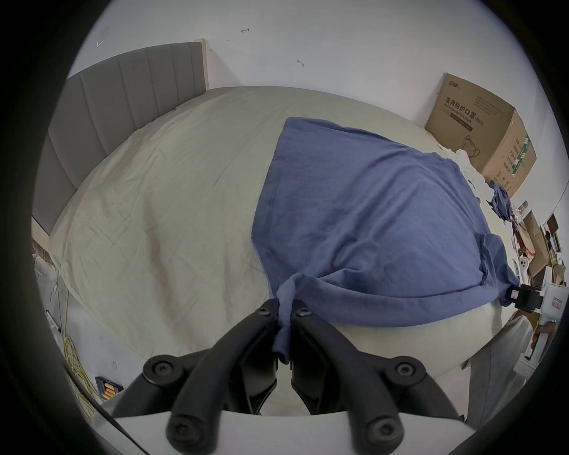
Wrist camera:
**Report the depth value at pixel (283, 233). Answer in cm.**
About 18.5 centimeters.

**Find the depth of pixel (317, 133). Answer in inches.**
Depth: 13.7 inches.

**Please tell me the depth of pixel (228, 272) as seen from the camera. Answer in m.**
Its depth is about 0.155 meters.

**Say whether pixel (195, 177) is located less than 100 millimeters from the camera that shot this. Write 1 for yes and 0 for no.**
0

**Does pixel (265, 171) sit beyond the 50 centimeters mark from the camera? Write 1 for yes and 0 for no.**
0

